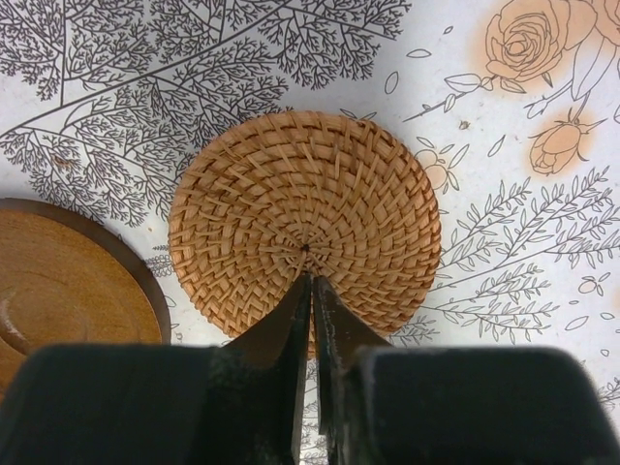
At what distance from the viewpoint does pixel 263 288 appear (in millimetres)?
156

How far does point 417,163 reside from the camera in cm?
13.5

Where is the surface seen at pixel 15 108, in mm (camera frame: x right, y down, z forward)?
(-106, -45, 133)

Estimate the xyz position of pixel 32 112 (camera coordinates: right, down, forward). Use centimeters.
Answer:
(-10.0, -4.4, 13.3)

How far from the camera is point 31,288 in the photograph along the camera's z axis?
0.156 metres

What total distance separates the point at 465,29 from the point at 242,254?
0.362 ft

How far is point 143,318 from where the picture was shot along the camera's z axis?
15.6cm

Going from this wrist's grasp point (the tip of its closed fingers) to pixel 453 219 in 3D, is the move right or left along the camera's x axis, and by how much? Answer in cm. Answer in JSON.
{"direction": "right", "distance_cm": 5.5}

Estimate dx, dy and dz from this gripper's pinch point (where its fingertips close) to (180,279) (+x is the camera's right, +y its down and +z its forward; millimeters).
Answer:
(-53, -1, 5)

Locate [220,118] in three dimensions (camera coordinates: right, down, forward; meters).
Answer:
(-0.033, -0.042, 0.133)

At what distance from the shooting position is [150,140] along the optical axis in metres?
0.137

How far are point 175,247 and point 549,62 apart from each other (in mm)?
148

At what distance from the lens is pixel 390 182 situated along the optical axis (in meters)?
0.136

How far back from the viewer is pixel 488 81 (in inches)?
5.01

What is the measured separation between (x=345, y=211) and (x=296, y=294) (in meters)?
0.039

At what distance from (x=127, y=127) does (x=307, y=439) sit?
0.566 ft

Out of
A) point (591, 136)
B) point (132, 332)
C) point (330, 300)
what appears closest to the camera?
point (330, 300)

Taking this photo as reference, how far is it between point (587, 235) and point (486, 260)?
40mm

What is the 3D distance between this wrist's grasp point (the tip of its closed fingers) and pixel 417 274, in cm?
4.2

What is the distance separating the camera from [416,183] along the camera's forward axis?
13.8 centimetres

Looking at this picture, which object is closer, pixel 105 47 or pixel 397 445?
pixel 397 445

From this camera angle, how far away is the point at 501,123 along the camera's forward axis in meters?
0.133

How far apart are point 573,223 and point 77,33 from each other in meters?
0.191

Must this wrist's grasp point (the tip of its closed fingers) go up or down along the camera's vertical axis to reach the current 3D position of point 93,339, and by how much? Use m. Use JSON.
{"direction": "down", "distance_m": 0.026}

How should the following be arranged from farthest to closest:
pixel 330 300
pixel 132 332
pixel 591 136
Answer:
1. pixel 132 332
2. pixel 591 136
3. pixel 330 300

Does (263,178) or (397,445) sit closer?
(397,445)
